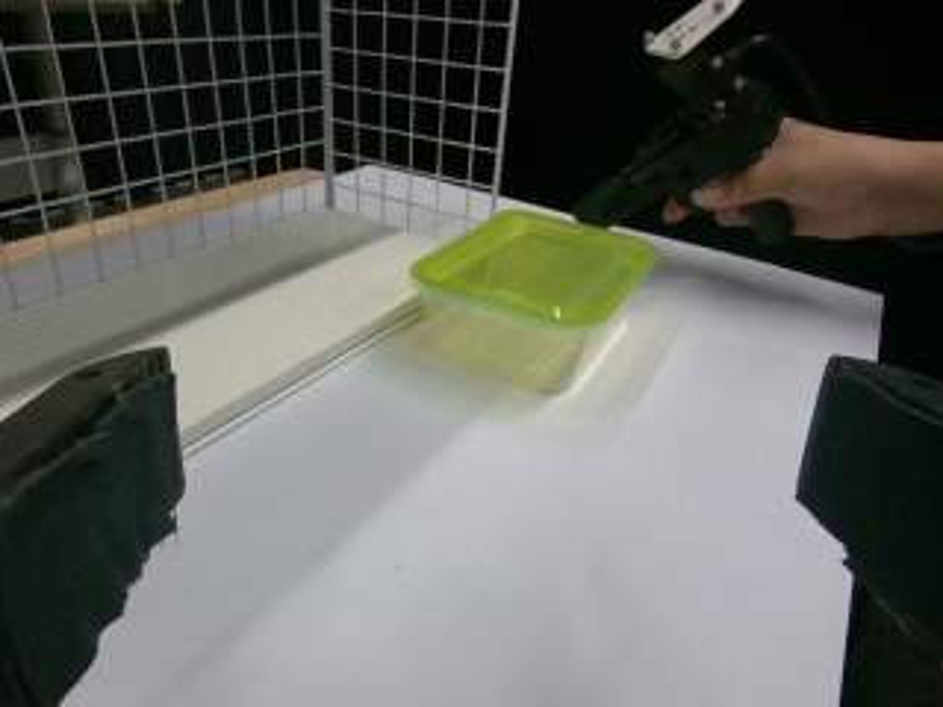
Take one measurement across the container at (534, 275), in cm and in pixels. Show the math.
True size ≈ 11.7 cm
Edges: (410, 270), (610, 320)
Size in the image = √((610 - 410)² + (320 - 270)²) = 206 px
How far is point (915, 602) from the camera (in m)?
0.073
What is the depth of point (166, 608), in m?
0.213
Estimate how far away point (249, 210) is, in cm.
52.0
